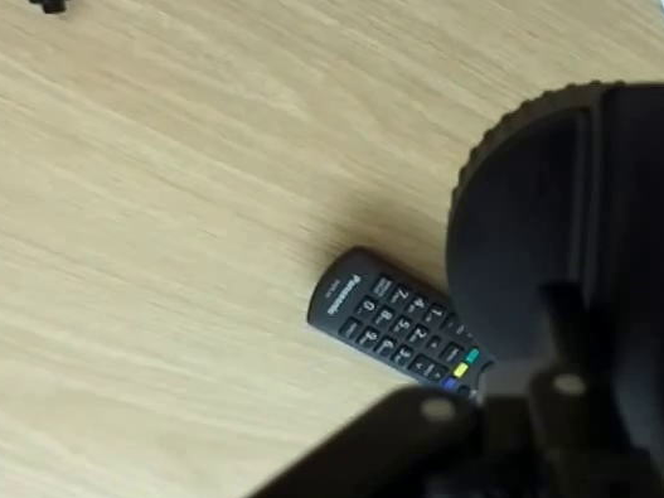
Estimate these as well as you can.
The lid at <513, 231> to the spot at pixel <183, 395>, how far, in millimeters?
368mm

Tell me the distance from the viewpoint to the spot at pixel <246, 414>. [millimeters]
524mm

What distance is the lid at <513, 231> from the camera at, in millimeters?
177mm

